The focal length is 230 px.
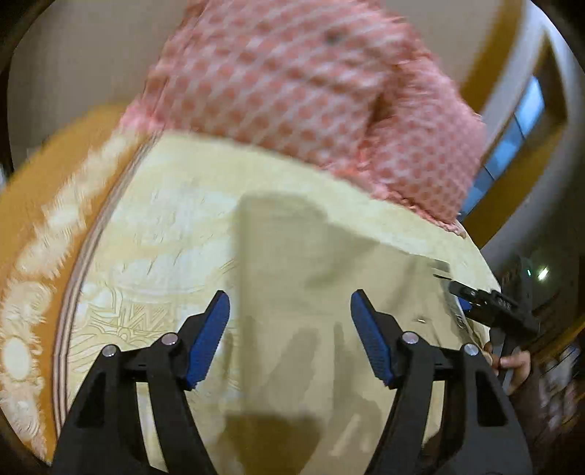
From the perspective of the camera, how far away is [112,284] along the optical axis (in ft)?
0.416

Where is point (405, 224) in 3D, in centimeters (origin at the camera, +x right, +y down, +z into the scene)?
(23.7, -3.3, 42.3)

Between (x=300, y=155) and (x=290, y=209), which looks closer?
(x=290, y=209)

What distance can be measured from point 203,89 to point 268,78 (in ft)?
0.367

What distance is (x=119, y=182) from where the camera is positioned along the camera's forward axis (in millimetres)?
198

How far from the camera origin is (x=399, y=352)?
0.225 ft

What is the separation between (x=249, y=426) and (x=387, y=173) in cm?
54.2

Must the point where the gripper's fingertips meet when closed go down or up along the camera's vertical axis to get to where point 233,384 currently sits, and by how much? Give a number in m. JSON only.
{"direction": "down", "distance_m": 0.062}

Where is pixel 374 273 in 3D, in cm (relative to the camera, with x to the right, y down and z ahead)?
(10.5, 4.1, 26.6)

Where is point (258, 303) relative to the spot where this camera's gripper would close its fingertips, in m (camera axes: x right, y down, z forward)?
(-0.027, 0.017, 0.048)

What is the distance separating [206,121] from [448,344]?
0.520 metres

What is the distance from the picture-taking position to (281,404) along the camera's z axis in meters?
0.127

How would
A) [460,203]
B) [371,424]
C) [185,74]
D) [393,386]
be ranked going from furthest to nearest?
[460,203] → [185,74] → [371,424] → [393,386]

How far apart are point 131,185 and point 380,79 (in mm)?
502

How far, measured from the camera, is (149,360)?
5.8cm

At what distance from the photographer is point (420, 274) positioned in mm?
312

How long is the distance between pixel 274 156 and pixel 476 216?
195.0 cm

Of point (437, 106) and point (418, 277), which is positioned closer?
point (418, 277)

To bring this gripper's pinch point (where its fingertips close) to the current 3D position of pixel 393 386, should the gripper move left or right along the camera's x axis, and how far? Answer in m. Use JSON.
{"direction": "right", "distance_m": 0.036}

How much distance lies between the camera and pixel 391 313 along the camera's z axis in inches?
8.99

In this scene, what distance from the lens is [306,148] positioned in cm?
40.3

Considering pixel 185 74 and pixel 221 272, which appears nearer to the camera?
pixel 221 272

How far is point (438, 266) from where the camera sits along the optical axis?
364mm

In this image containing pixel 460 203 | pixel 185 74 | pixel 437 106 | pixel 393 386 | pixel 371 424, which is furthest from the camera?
pixel 460 203

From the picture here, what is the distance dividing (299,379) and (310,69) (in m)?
0.449

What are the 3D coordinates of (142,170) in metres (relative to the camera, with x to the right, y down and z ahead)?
(-0.187, -0.088, 0.228)

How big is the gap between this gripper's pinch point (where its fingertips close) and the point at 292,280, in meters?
0.078
